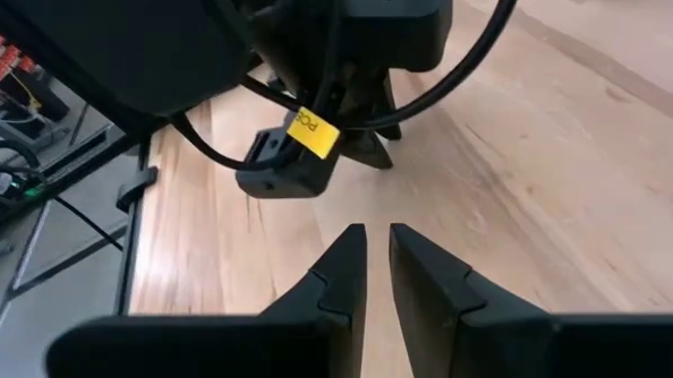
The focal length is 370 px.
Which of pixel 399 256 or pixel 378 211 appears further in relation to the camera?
pixel 378 211

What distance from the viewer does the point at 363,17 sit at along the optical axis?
0.169 m

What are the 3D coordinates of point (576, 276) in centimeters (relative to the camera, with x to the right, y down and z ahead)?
(12.0, 4.4, 18.1)

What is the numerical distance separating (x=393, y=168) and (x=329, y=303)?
0.732ft

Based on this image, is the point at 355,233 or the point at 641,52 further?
the point at 641,52

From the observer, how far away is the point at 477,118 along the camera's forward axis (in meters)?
0.269

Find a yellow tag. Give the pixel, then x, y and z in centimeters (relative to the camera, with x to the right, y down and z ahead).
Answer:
[311,129], at (-1.2, -2.8, 17.2)

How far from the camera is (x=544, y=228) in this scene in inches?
7.95

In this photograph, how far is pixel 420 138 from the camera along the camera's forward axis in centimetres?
28.3

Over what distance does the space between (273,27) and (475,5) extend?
0.263 m

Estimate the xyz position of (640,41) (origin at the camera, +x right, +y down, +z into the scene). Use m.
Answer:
(0.206, -0.100, 0.243)

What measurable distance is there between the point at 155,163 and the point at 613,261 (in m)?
0.464

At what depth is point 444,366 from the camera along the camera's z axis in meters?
0.067

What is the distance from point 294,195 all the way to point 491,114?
0.547ft

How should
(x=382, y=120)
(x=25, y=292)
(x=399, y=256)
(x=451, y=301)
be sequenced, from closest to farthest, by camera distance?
(x=451, y=301)
(x=399, y=256)
(x=382, y=120)
(x=25, y=292)

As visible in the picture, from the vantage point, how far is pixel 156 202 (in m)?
0.406

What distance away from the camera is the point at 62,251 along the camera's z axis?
210.2cm

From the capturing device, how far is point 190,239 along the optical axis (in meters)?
0.341
